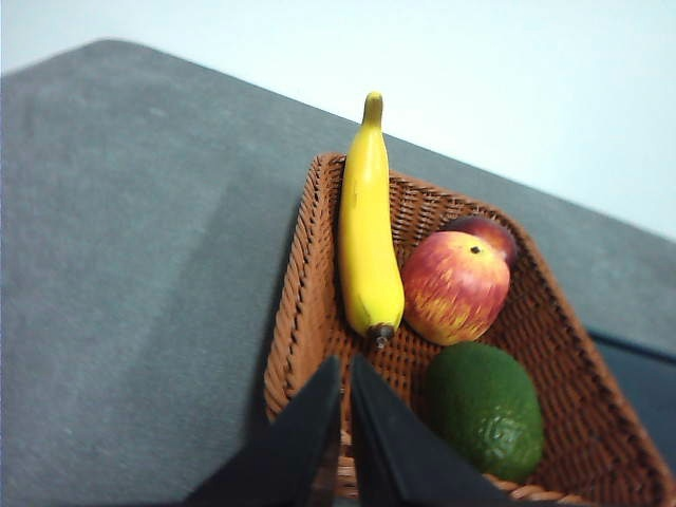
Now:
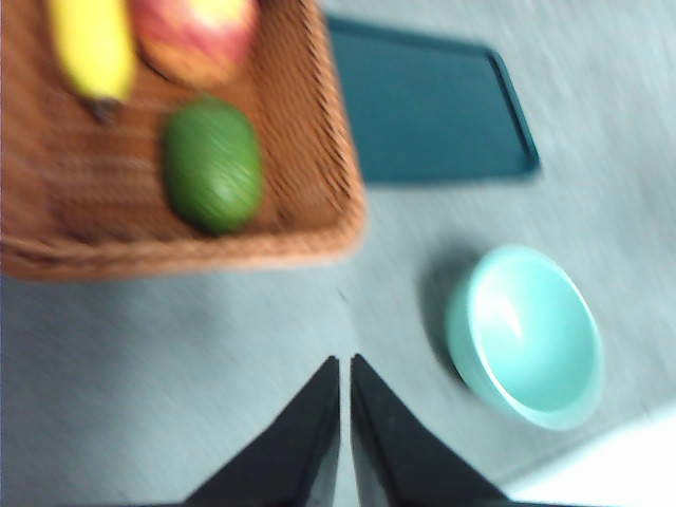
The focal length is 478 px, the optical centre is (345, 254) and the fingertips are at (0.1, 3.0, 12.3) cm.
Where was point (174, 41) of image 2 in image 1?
[444, 293]
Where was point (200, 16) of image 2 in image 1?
[471, 273]
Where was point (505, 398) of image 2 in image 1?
out of view
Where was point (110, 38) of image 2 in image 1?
[395, 283]
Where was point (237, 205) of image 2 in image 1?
[522, 454]
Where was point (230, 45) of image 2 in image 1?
[492, 302]
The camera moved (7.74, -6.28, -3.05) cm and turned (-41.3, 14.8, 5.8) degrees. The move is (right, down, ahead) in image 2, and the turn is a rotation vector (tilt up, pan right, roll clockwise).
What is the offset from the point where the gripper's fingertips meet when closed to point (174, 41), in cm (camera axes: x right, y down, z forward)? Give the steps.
Match in image 1: (444, 293)
Lens distortion: small
Without the rotation = (444, 293) rotated by (41.3, -14.8, -5.8) degrees = (305, -106)
Shift in y = -106 − 41 = -147 px
Pixels from centre = -106 − 254 = -360 px
Depth = (focal length × move down − pixels from centre × move ahead) / shift = (478 × (-6.28) − (-360) × (-3.05)) / (-147) = (-3001.84 − 1098) / (-147) = -4099.84 / (-147) = 27.9 cm
Right of the camera ≈ -9.9 cm
Down from the camera ≈ -12.3 cm
Offset = (right, down, depth) − fingertips = (-9.9, -12.3, 27.9) − (0.1, 3.0, 12.3) = (-10.0, -15.3, 15.6) cm
Between the fingers? no
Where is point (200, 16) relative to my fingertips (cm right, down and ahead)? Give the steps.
Match in image 1: (471, 273)
Lens distortion: small
Without the rotation = (471, 273) rotated by (41.3, -14.8, -5.8) degrees = (337, -138)
Shift in y = -138 − 16 = -154 px
Pixels from centre = -138 − 254 = -392 px
Depth = (focal length × move down − pixels from centre × move ahead) / shift = (478 × (-6.28) − (-392) × (-3.05)) / (-154) = (-3001.84 − 1195.6) / (-154) = -4197.44 / (-154) = 27.3 cm
Right of the camera = (x − centre x) × depth / focal length = (200 − 345) × 27.3 / 478 = -8.3 cm
Down from the camera = (y − centre y) × depth / focal length = (16 − 254) × 27.3 / 478 = -13.6 cm
Offset = (right, down, depth) − fingertips = (-8.3, -13.6, 27.3) − (0.1, 3.0, 12.3) = (-8.4, -16.6, 15.0) cm
Between the fingers? no
